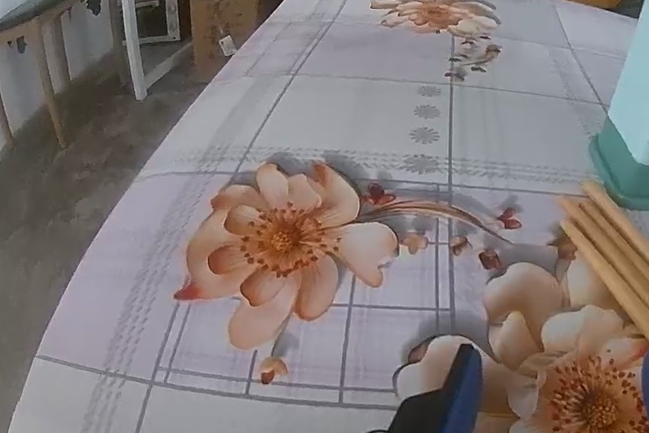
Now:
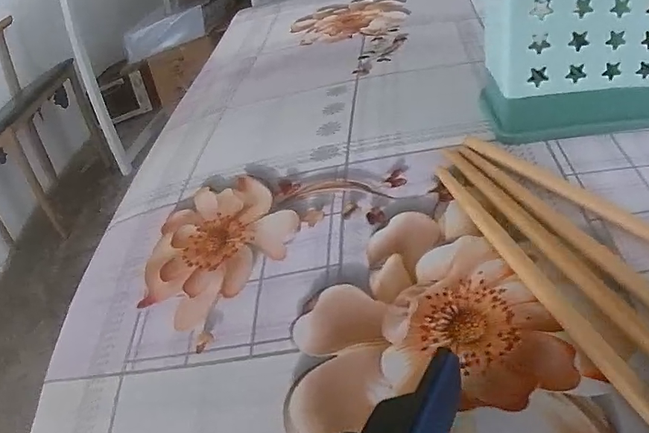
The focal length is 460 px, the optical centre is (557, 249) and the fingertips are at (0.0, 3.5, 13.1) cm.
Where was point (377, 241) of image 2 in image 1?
[495, 291]
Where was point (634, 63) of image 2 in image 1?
out of view
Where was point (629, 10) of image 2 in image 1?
out of view
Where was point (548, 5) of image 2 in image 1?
out of view
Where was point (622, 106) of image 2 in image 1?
out of view
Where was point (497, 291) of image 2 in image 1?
[626, 374]
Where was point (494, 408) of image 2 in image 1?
out of view
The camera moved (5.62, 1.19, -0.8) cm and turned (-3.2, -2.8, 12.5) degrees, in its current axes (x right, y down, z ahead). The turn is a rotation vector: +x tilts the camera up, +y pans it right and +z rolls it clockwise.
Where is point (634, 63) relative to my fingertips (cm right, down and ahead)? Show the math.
In image 1: out of view, so can't triangulate
Depth ≈ 20.4 cm
Right of the camera ≈ 3.7 cm
Down from the camera ≈ -8.9 cm
Offset = (right, down, depth) - fingertips = (3.7, -8.9, 20.4) - (0.0, 3.5, 13.1) = (3.7, -12.4, 7.3) cm
Would the fingertips close on that exact spot? no
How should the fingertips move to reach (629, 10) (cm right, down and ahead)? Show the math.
In image 1: out of view, so can't triangulate
Depth ≈ 18.3 cm
Right of the camera ≈ 3.2 cm
Down from the camera ≈ -10.7 cm
Offset = (right, down, depth) - fingertips = (3.2, -10.7, 18.3) - (0.0, 3.5, 13.1) = (3.2, -14.2, 5.2) cm
Would the fingertips close on that exact spot? no
